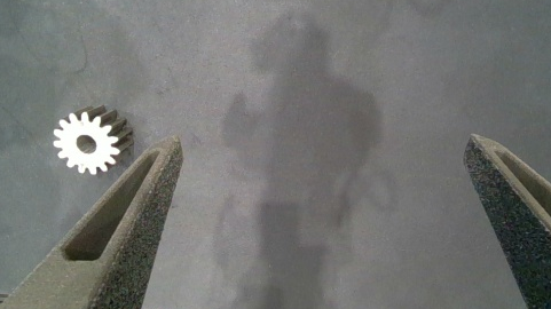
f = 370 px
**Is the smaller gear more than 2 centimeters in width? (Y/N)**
Y

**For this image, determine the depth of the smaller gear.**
28.4 centimeters

